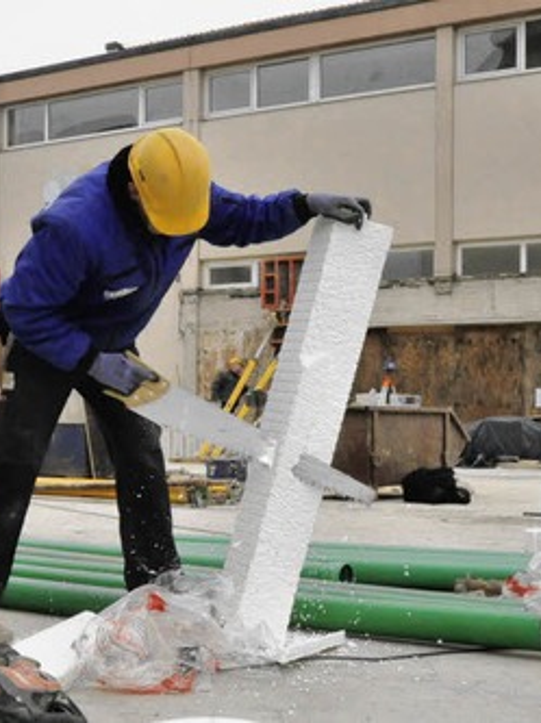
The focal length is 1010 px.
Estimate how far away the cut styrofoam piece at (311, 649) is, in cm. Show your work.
Edge pixels: (276, 658), (348, 640)
Physical size ≈ 23.2 cm
Apparent size = sqrt((348 - 276)^2 + (658 - 640)^2) = 74 px
Distance = focal length * physical size / apparent size = 1010 * 23.2 / 74 = 316.6 cm
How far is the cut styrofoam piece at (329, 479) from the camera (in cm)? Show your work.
Edge pixels: (296, 463), (372, 501)
Physical size ≈ 27.2 cm
Apparent size = sqrt((372 - 296)^2 + (501 - 463)^2) = 85 px
Distance = focal length * physical size / apparent size = 1010 * 27.2 / 85 = 323.2 cm
